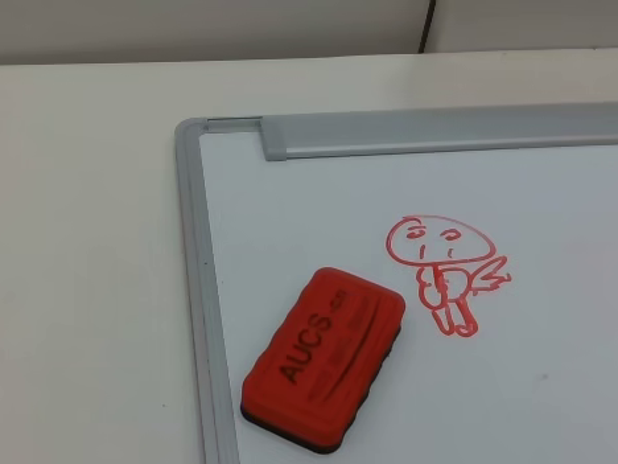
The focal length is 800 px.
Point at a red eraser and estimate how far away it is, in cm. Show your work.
Location: (325, 358)
Opposite edges: (276, 332), (371, 381)
Size in pixels = √((371 − 276)² + (381 − 332)²) = 107 px
True size ≈ 5.8 cm
Depth = focal length × true size ÷ size in pixels = 800 × 5.8 ÷ 107 = 43.4 cm
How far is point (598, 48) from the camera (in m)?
0.69
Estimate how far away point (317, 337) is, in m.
0.44
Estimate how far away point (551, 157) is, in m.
0.58
